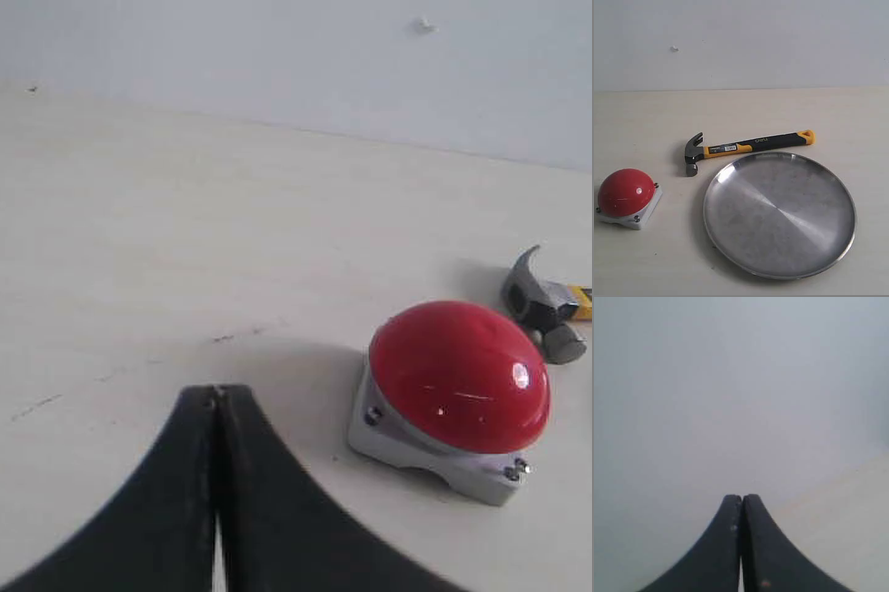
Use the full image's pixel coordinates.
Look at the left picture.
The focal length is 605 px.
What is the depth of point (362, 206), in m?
0.552
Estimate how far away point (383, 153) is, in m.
0.654
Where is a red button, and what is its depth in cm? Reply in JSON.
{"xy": [458, 375], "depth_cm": 27.4}
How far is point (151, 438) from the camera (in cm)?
31.5
